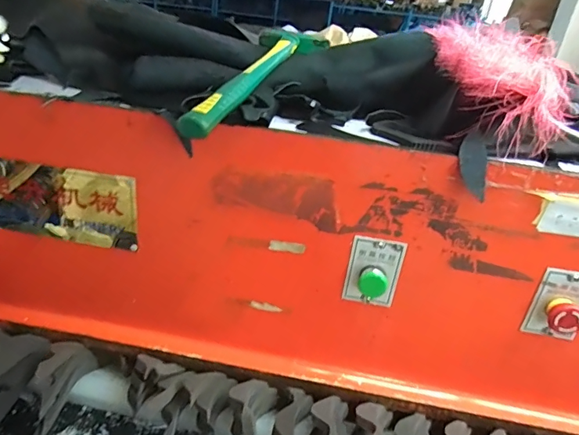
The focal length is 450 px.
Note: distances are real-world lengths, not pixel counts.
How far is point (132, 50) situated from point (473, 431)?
67.5 centimetres

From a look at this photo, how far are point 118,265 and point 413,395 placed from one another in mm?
429

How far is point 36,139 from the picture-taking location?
1.917 ft

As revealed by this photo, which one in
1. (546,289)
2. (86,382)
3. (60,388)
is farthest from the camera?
(86,382)

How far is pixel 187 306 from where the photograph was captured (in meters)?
0.62

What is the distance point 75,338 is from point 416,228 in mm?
488

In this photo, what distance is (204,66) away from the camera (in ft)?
1.77

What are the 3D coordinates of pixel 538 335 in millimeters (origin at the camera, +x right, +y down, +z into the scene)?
(297, 141, 552)

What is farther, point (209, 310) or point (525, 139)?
point (209, 310)

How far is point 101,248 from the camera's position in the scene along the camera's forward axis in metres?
0.59

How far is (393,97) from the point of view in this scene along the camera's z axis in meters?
0.54

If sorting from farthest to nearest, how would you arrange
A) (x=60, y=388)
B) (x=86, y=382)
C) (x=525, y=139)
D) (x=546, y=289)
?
(x=86, y=382), (x=60, y=388), (x=546, y=289), (x=525, y=139)

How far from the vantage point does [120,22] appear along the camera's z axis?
57.9cm

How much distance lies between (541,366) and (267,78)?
0.49m

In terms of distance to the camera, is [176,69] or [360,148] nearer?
[360,148]

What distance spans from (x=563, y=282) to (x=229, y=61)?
47.5 centimetres

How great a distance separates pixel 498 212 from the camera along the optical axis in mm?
491

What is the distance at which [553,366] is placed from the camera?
22.50 inches

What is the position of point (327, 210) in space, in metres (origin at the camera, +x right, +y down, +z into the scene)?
(0.043, -0.008, 0.515)

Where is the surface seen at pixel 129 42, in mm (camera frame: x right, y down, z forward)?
(-213, -233, 589)

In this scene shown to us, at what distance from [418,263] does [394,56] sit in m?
0.24

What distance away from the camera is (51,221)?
0.58 meters
